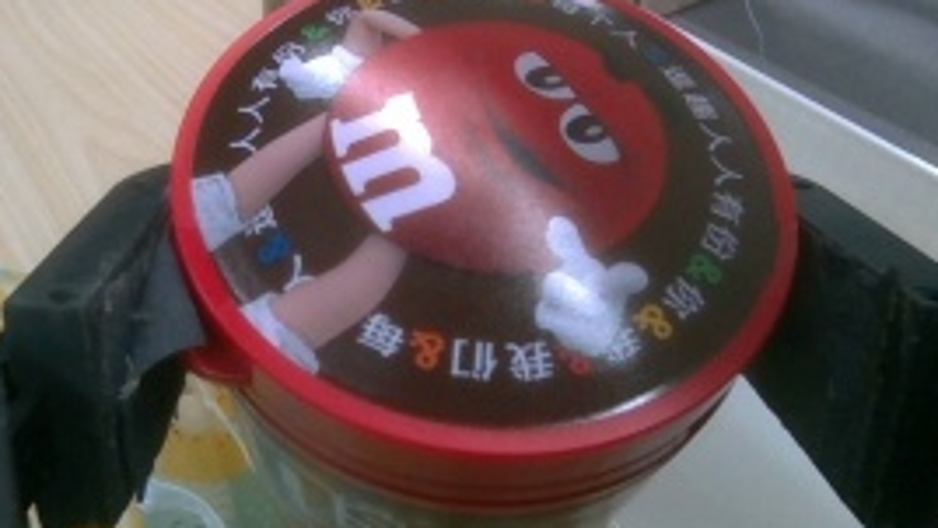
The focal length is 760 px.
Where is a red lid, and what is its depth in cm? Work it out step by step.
Location: (484, 194)
Edge pixels: (176, 236), (792, 236)
Apparent size = 792 − 176 = 616 px
Real size ≈ 6.3 cm
Distance = focal length × real size / apparent size = 760 × 6.3 / 616 = 7.8 cm
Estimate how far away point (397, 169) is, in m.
0.08
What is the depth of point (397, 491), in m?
0.07
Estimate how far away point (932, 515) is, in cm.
7.3
